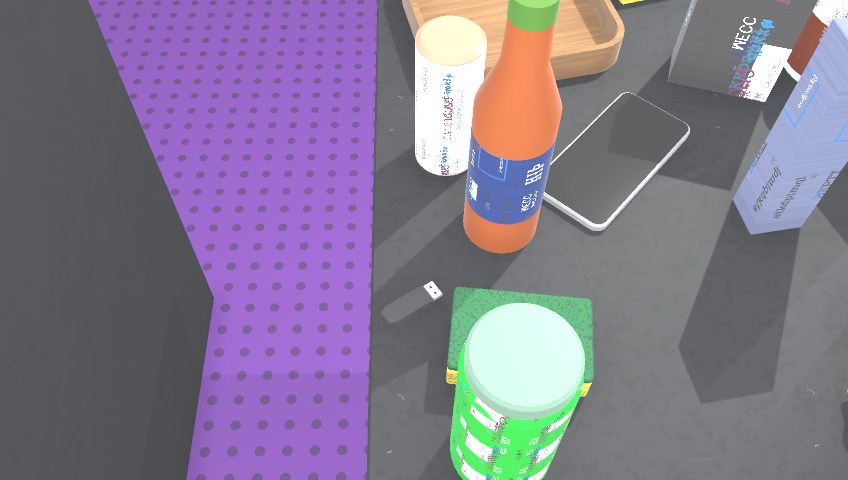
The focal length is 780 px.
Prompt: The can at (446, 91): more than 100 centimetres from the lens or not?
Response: Nope

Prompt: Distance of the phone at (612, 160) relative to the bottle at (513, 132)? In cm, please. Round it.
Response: Roughly 19 centimetres

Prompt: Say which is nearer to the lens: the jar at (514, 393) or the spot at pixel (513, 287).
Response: The jar at (514, 393)

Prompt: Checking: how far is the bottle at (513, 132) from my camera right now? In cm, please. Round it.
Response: Roughly 51 centimetres

